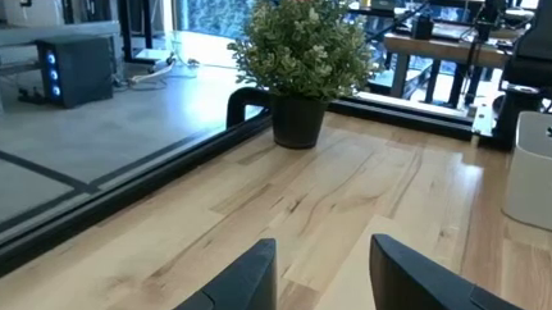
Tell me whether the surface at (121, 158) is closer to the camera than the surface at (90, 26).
yes
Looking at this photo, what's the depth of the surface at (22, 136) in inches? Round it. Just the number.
118
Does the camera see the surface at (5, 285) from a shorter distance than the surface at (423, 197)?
yes
